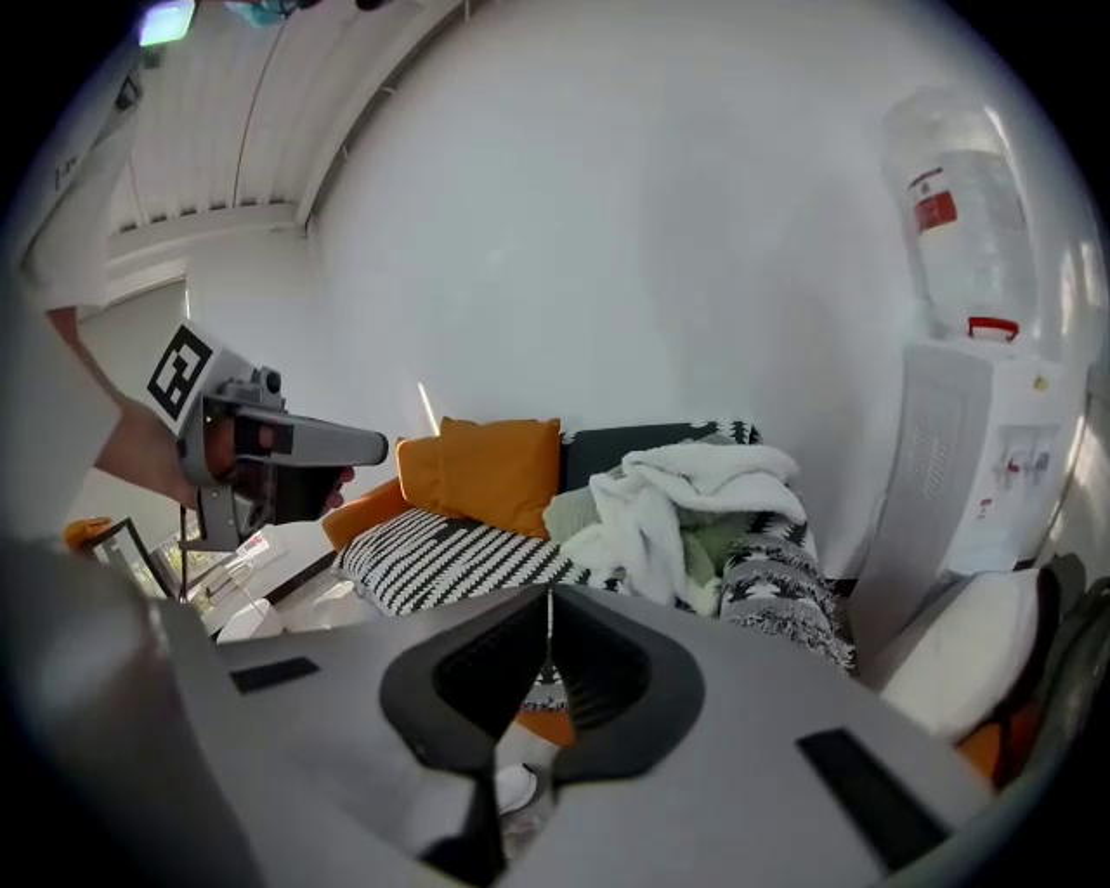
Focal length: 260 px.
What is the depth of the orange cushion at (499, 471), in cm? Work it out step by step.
Real span ≈ 35.2 cm
Edge pixels: (499, 527), (500, 421)
Span in pixels = √((500 − 499)² + (527 − 421)²) = 106 px
Distance from the camera = focal length × real span / span in pixels = 260 × 35.2 / 106 = 86.3 cm
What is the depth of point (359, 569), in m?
0.826
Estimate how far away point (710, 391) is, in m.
0.596
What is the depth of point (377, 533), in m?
1.042
